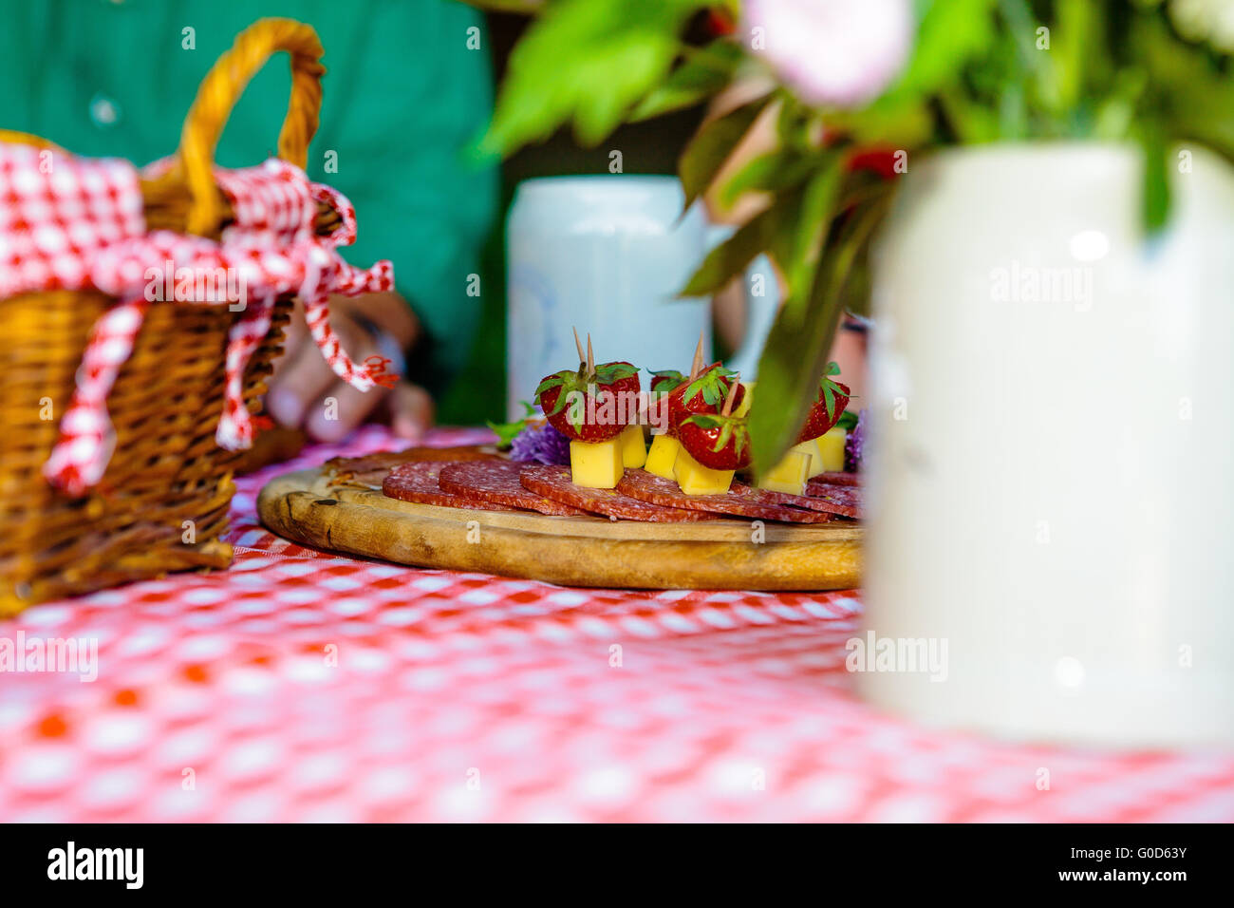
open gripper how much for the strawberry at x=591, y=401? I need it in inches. Somewhere near 1.5 inches.
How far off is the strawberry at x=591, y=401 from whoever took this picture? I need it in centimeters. That's 68.2 centimeters.
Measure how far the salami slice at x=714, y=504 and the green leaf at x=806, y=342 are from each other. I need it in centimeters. Approximately 18.5 centimeters.
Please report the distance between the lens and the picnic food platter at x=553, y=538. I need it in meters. It's about 0.625 meters away.
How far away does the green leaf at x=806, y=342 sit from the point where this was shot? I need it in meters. About 0.484 meters from the camera.
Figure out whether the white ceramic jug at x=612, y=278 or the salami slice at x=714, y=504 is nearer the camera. That would be the salami slice.
